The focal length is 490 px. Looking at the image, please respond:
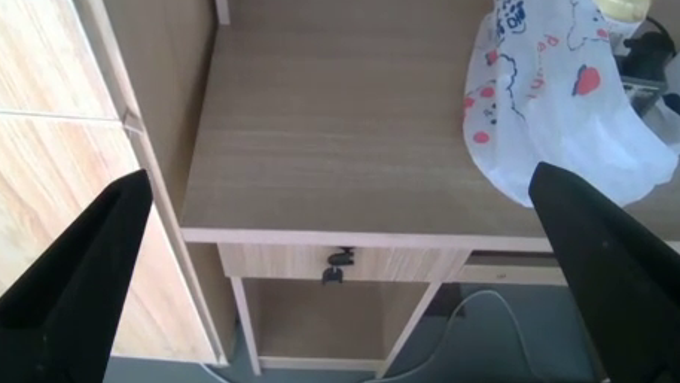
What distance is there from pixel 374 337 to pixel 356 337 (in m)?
0.038

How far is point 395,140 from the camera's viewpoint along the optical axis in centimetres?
57.7

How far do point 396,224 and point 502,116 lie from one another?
15.5 centimetres

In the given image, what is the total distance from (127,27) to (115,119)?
0.078m

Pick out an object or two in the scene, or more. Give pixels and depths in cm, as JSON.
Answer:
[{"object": "bag", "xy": [548, 76], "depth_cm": 50.3}]

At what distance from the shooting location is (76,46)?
0.348m

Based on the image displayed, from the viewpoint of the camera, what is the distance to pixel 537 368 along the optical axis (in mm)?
1157

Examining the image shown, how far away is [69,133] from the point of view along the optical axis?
426mm

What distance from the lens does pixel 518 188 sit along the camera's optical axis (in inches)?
19.92

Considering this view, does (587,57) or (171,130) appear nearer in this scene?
(587,57)

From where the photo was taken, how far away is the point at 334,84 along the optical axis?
2.043 feet

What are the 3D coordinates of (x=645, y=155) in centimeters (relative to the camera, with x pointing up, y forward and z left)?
(3.1, 46.1, -26.3)

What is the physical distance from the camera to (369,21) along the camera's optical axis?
2.307ft

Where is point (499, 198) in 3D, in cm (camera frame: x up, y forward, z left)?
(-0.8, 54.0, -16.4)

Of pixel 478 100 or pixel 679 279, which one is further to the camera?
pixel 478 100

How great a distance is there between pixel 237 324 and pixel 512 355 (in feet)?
2.079

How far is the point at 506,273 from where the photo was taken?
62.2cm

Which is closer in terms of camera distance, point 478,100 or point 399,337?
point 478,100
